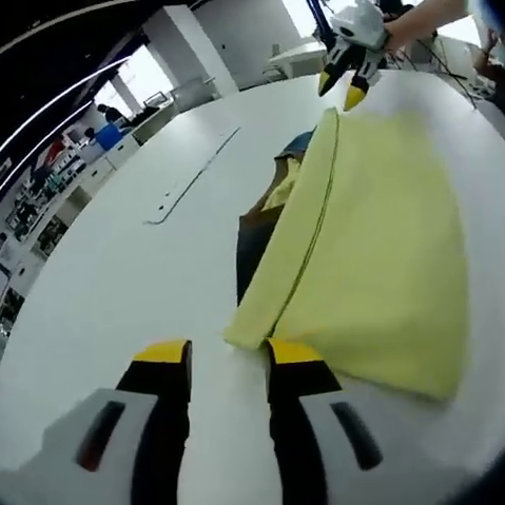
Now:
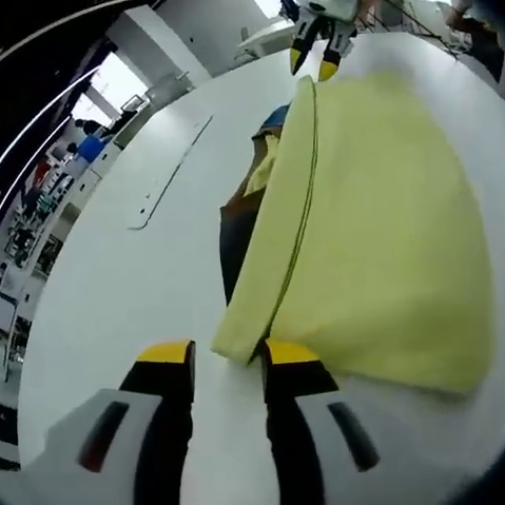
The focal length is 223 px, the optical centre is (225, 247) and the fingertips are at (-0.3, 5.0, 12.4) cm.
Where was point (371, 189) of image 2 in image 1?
[377, 220]
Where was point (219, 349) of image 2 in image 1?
[229, 340]
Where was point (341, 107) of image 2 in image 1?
[361, 143]
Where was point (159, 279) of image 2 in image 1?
[172, 274]
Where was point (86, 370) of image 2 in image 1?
[80, 354]
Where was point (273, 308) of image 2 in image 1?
[279, 311]
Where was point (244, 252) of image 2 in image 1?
[258, 259]
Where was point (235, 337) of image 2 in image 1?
[244, 332]
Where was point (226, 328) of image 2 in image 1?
[236, 324]
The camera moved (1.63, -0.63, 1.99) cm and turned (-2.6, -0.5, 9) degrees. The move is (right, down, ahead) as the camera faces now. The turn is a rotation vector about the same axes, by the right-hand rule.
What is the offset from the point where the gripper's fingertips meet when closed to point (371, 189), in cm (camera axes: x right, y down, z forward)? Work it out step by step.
Same point in image 1: (377, 220)
Lens distortion: too large to triangulate
Depth by eye ≈ 13.5 cm
Right of the camera ≈ 10.8 cm
Down from the camera ≈ -4.3 cm
Offset = (right, down, depth) - fingertips = (10.8, -4.3, 13.5) - (-0.3, 5.0, 12.4) = (11.1, -9.3, 1.1) cm
Between the fingers? no
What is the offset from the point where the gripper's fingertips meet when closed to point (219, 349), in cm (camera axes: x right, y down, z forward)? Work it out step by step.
Same point in image 1: (229, 340)
Lens distortion: small
With the camera's turn undone = (229, 340) rotated by (2.6, 0.5, -9) degrees = (244, 327)
Disparity in x = 244 - 219 = 25 px
Pixels from centre = 244 - 225 = 19 px
Depth = (focal length * move right - pixels from centre * move ahead) / disparity = (223 * 1.63 - 19 * 1.99) / 25 = (363.49 - 37.81) / 25 = 325.68 / 25 = 13.0 cm
Right of the camera ≈ -0.4 cm
Down from the camera ≈ 6.4 cm
Offset = (right, down, depth) - fingertips = (-0.4, 6.4, 13.0) - (-0.3, 5.0, 12.4) = (-0.1, 1.4, 0.6) cm
Between the fingers? maybe
